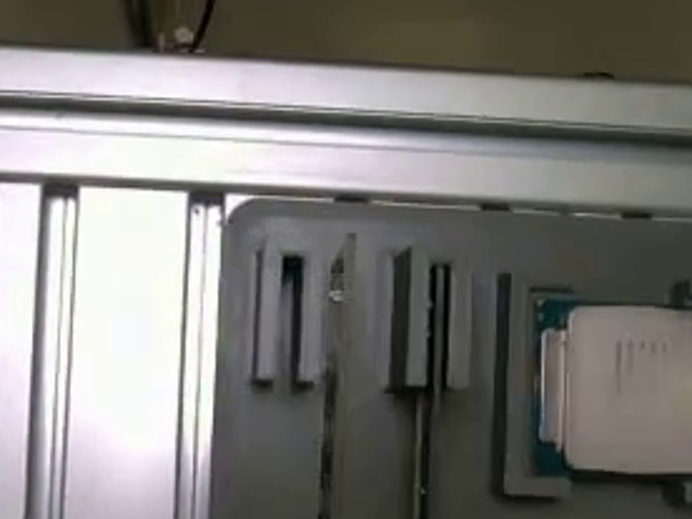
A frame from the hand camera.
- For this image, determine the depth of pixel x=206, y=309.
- ~26.6 cm
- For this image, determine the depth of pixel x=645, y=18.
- ~124.5 cm
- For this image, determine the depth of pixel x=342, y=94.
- ~28.0 cm
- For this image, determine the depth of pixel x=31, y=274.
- ~25.8 cm
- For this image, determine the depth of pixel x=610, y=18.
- ~123.8 cm
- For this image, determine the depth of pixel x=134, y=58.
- ~27.2 cm
